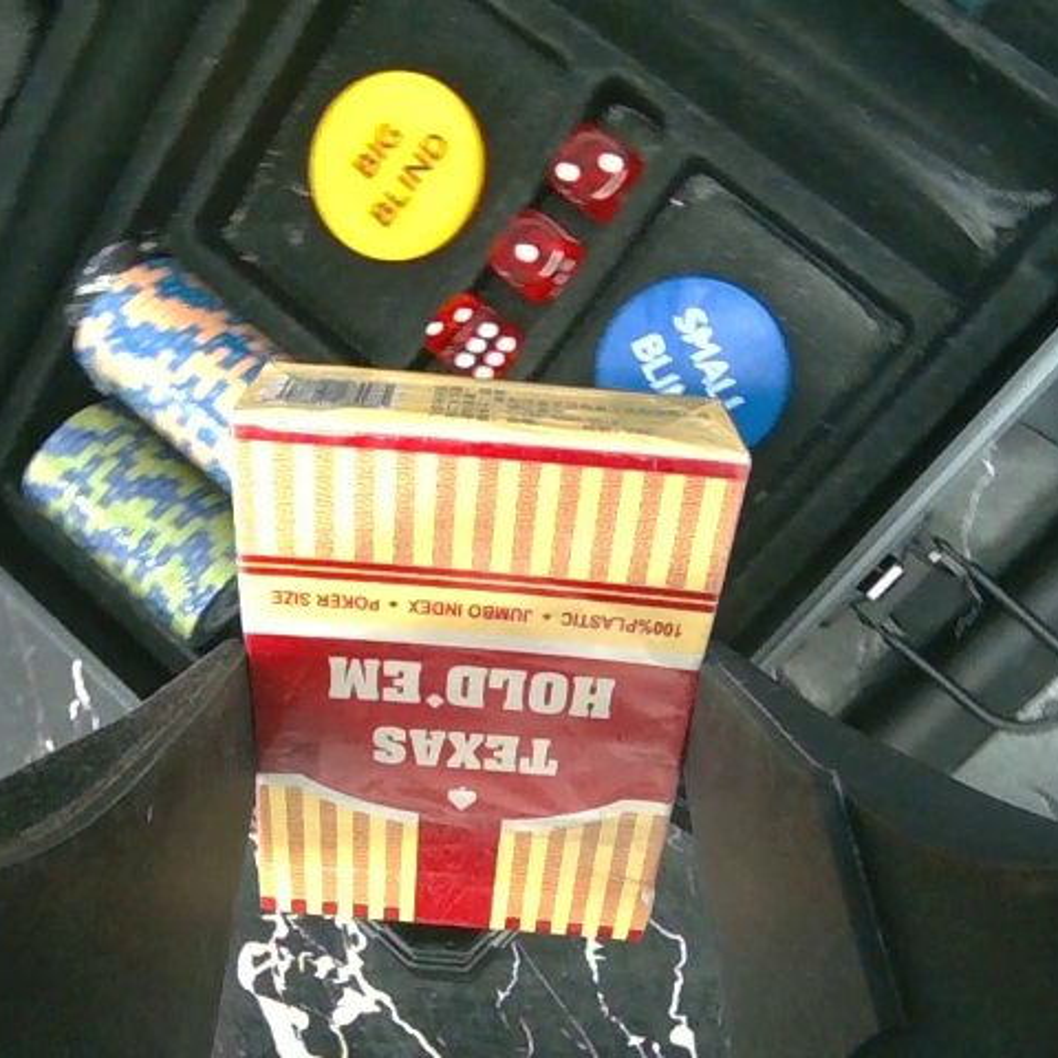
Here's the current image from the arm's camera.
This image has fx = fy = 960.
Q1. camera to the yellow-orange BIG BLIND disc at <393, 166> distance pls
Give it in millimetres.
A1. 257 millimetres.

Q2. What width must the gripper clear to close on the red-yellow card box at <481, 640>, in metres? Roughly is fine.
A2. 0.06 metres.

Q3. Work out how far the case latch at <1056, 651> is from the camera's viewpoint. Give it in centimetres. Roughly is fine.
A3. 22 centimetres.

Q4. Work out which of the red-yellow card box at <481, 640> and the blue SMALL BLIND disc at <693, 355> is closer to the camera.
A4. The red-yellow card box.

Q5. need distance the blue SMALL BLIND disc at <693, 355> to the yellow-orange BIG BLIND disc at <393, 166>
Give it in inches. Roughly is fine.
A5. 4 inches.

